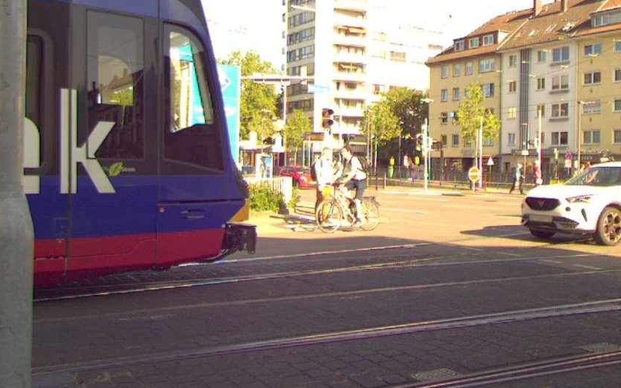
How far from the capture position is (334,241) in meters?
12.5

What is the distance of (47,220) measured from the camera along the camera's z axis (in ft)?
22.0

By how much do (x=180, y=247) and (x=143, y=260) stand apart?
44cm

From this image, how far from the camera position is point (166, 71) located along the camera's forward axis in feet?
24.6

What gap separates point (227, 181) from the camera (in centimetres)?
797

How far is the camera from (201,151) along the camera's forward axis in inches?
304

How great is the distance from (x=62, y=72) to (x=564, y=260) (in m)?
7.16

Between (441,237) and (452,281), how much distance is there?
4805 millimetres

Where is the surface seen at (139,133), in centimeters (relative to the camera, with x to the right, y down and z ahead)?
(-170, -58, 720)

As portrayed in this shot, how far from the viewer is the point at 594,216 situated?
43.3 feet

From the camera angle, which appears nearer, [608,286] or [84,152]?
[84,152]

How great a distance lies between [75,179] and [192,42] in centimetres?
184

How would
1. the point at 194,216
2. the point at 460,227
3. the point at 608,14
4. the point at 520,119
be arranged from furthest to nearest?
the point at 520,119
the point at 608,14
the point at 460,227
the point at 194,216

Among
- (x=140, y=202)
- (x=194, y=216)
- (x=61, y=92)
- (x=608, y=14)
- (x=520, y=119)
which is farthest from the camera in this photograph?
(x=520, y=119)

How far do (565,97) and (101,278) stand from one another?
71500mm

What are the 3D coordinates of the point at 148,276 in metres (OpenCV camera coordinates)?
(-1.88, 0.90, 8.47)

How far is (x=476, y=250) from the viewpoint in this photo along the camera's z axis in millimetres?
11253

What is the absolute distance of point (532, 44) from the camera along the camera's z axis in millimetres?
76639

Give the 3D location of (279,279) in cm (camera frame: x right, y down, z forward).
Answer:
(-36, 91, 815)

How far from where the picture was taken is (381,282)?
8.24 meters

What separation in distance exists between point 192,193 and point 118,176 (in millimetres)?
856

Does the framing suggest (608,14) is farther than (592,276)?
Yes

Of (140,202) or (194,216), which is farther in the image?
(194,216)
